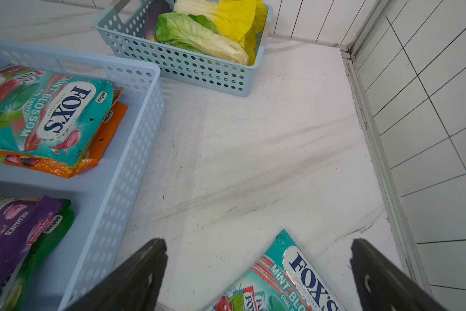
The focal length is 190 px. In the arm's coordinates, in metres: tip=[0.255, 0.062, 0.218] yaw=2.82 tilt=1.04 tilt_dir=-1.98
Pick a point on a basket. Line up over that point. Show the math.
Basket: pixel (185, 65)
Spot straight below the gripper: (237, 262)
Gap right in the image ~ -0.122 m
Gap up in the image ~ 0.293 m
Image right, in the arm's axes = (cos(yaw), sin(yaw)) = (cos(2.82), sin(2.82)) = (-0.949, 0.316)
Image up, in the arm's axes = (-sin(yaw), cos(yaw)) = (-0.316, -0.949)
Move = gap right * image right + gap up * image up = -0.122 * (-0.949, 0.316) + 0.293 * (-0.316, -0.949) = (0.023, -0.317) m
Target = tip + move = (0.255, 0.062) + (0.023, -0.317) = (0.278, -0.255) m
Length of the move = sqrt(0.023**2 + (-0.317)**2) = 0.318 m
Lined up already (within 0.02 m)? 0.318 >= 0.02, so no
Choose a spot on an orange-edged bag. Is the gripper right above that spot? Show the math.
Orange-edged bag: pixel (50, 166)
Spot straight below the gripper: (237, 262)
Gap right in the image ~ -0.272 m
Gap up in the image ~ 0.103 m
Image right, in the arm's axes = (cos(yaw), sin(yaw)) = (cos(2.82), sin(2.82)) = (-0.949, 0.316)
Image up, in the arm's axes = (-sin(yaw), cos(yaw)) = (-0.316, -0.949)
Move = gap right * image right + gap up * image up = -0.272 * (-0.949, 0.316) + 0.103 * (-0.316, -0.949) = (0.226, -0.184) m
Target = tip + move = (0.255, 0.062) + (0.226, -0.184) = (0.481, -0.122) m
Length of the move = sqrt(0.226**2 + (-0.184)**2) = 0.291 m
Lined up (within 0.02 m)? 0.291 >= 0.02, so no
